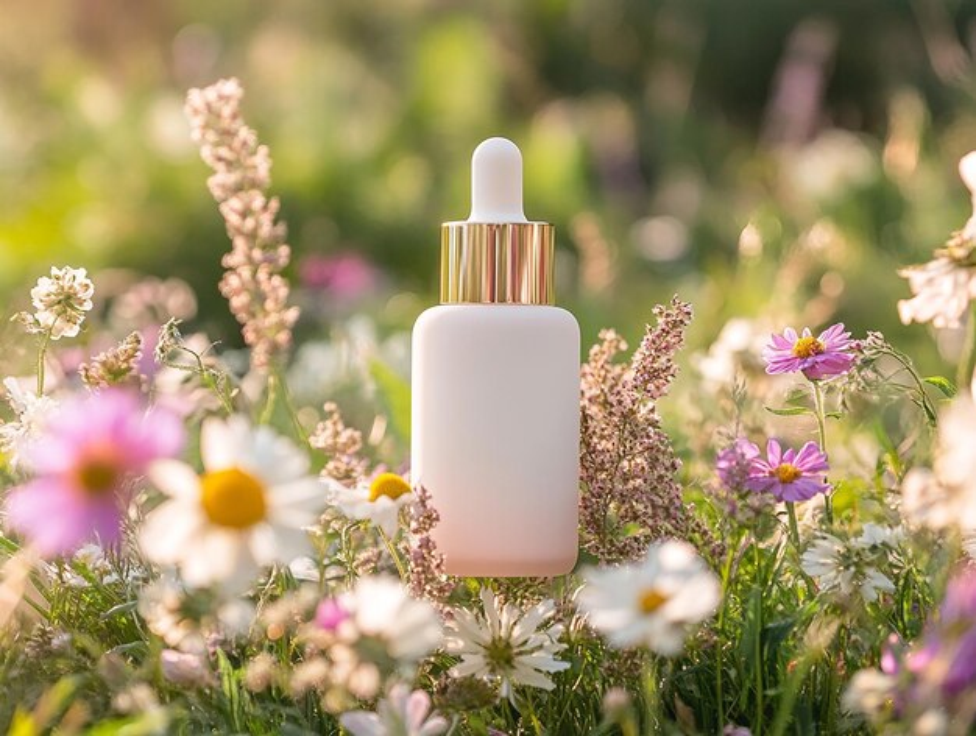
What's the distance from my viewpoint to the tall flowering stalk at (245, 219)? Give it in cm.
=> 58.5cm
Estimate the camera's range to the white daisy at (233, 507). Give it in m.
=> 0.441m
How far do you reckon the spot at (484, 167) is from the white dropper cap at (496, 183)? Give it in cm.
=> 0.5cm
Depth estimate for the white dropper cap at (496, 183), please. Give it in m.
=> 0.568m
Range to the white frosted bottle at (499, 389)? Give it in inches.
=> 21.8in
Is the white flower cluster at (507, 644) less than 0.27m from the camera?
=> No
